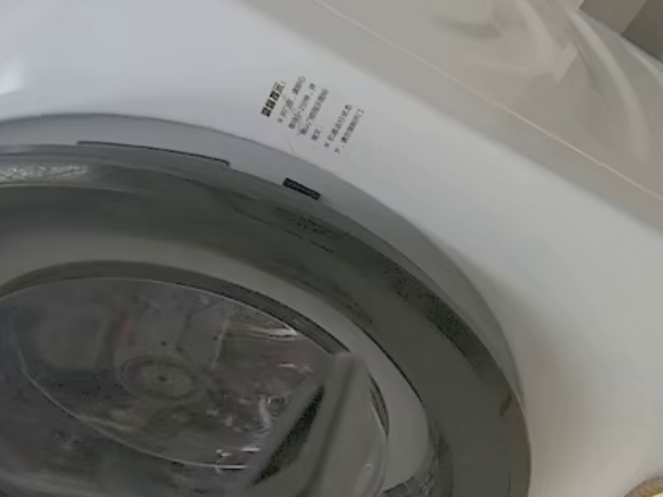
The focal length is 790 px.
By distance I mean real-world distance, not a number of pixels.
**Question:** how far between the spot at <252, 286> and the spot at <350, 238>
**Answer:** The 3D distance between the spot at <252, 286> and the spot at <350, 238> comes to 0.066m.

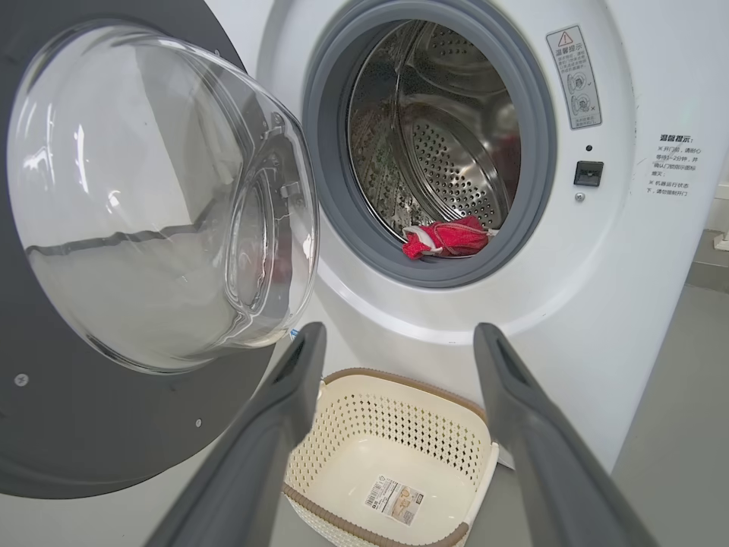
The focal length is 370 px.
**Question:** how far between the spot at <251, 137> and the spot at <533, 292>
**Answer:** The 3D distance between the spot at <251, 137> and the spot at <533, 292> comes to 0.341m.

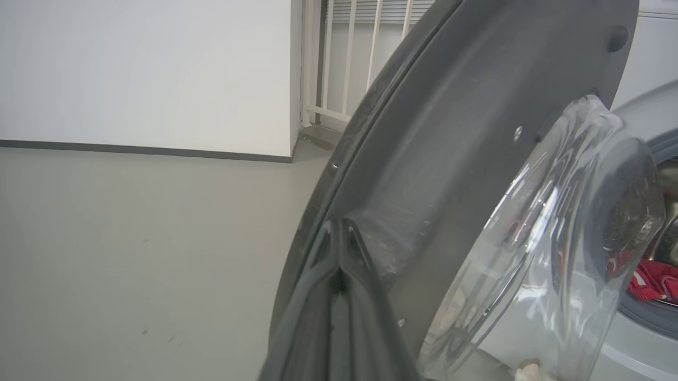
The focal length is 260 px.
**Question:** how far between the spot at <183, 360> and the spot at <283, 128>
**Answer:** The 3D distance between the spot at <183, 360> and the spot at <283, 128> comes to 1.296m.

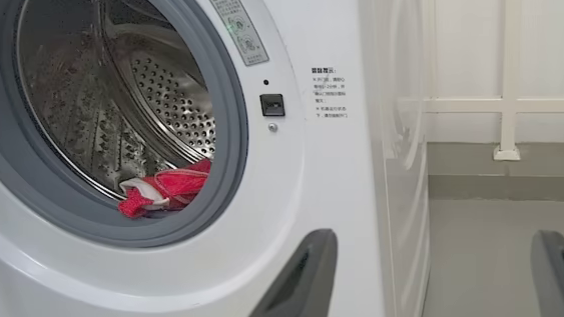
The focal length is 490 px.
**Question:** how far between the spot at <468, 208> and the spot at <419, 278>
**Answer:** The 3D distance between the spot at <468, 208> and the spot at <419, 278> comes to 0.503m.

